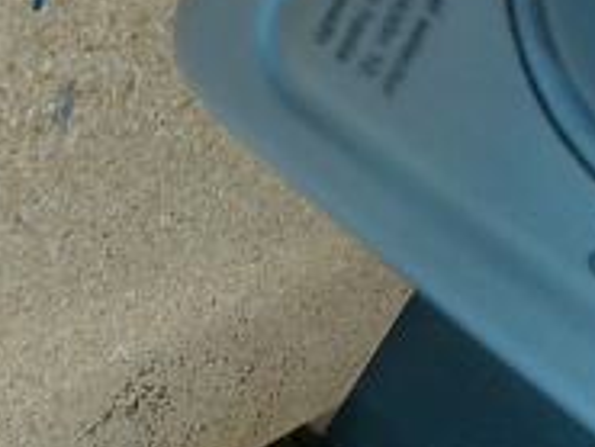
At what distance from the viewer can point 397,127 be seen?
0.246 ft

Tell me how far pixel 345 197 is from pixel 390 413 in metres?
0.452

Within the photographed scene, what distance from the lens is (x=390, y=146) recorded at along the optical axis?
7.6cm

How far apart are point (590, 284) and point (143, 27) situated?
151mm

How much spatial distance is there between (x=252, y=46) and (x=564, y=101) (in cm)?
2.7

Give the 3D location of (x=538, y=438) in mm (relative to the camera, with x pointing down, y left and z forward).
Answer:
(103, -115, 468)

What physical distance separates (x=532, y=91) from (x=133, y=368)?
0.832ft

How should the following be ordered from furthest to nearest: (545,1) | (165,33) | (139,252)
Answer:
(139,252), (165,33), (545,1)

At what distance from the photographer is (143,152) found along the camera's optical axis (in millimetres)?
234

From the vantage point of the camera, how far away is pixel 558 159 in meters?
0.068

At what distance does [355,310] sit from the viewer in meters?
0.438

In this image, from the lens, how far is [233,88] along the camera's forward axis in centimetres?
8.3

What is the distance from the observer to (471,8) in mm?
69

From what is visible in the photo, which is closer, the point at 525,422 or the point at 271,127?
the point at 271,127

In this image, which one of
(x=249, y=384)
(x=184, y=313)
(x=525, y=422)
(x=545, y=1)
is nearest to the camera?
(x=545, y=1)

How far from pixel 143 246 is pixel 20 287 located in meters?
0.037

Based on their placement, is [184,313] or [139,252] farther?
[184,313]

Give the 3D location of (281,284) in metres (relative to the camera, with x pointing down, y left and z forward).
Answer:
(0.022, 0.006, 0.352)

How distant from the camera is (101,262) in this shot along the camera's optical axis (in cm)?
25.2

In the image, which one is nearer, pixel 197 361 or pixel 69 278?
pixel 69 278

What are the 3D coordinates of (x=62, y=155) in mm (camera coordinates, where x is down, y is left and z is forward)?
(-14, 49, 213)

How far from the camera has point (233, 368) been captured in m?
0.371

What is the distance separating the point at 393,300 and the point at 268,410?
0.083 metres
